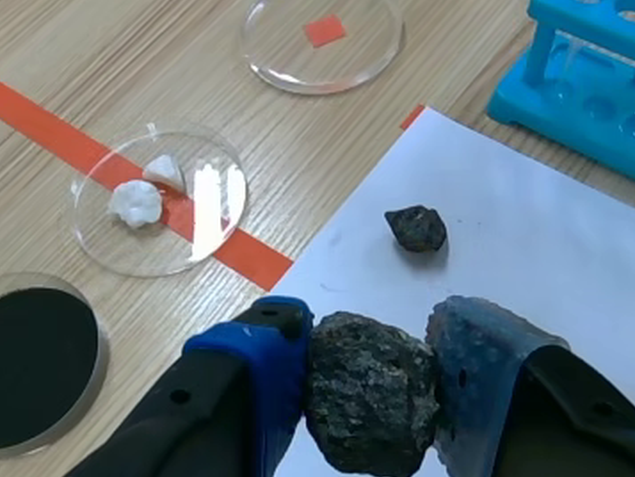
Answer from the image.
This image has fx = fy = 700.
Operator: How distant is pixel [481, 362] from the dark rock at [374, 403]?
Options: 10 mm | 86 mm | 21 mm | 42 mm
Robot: 21 mm
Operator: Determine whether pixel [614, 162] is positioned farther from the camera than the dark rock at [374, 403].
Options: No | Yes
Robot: Yes
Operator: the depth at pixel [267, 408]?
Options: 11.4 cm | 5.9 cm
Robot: 11.4 cm
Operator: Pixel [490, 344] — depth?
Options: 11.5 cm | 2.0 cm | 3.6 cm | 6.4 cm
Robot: 11.5 cm
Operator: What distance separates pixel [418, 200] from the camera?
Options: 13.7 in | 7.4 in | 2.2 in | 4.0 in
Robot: 13.7 in
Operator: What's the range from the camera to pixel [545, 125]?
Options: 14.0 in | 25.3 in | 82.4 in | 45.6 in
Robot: 14.0 in
